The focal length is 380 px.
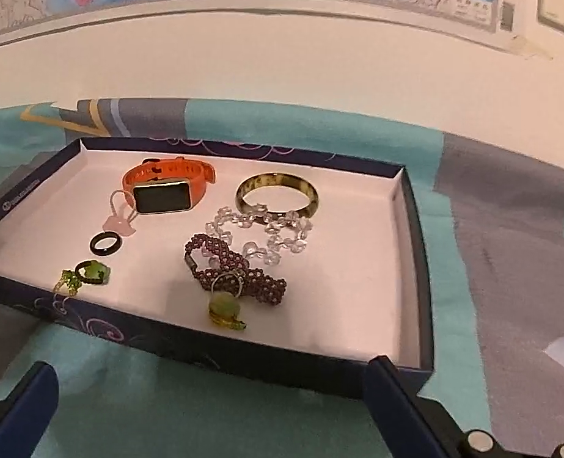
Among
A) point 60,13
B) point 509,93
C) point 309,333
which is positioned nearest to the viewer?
point 309,333

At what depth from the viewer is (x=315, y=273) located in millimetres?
225

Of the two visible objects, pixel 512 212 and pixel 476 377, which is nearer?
pixel 476 377

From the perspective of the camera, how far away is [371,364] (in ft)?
0.356

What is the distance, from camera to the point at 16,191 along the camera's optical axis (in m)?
0.243

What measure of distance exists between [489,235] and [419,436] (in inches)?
9.41

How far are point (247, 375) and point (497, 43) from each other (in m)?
0.345

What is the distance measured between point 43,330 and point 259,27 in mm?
308

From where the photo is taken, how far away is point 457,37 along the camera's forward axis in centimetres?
28.6

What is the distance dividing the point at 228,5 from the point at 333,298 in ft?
0.910

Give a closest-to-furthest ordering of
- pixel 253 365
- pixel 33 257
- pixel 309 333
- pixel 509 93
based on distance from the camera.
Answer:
pixel 253 365 → pixel 309 333 → pixel 33 257 → pixel 509 93

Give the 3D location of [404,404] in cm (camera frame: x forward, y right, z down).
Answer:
(8.6, 3.3, 4.4)

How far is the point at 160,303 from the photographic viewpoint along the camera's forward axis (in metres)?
0.197

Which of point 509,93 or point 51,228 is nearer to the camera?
point 51,228

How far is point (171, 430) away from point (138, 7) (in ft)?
1.228

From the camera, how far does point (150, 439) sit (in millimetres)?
135

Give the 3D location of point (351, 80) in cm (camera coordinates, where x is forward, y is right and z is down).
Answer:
(32.9, 7.0, -13.9)

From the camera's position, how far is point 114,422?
139 millimetres

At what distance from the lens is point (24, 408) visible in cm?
6.9

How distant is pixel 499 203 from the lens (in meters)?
0.334

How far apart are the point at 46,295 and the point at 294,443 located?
14.1 cm

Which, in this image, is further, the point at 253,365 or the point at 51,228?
the point at 51,228

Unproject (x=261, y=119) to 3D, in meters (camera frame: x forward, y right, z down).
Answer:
(0.349, -0.017, -0.104)
